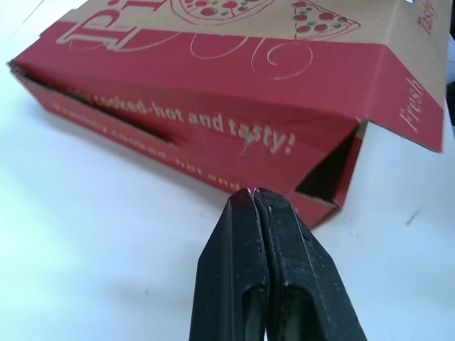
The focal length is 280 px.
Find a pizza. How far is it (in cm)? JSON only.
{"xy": [316, 23], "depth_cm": 13.8}
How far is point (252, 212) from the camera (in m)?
0.075
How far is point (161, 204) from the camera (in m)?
0.184
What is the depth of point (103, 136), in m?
0.201
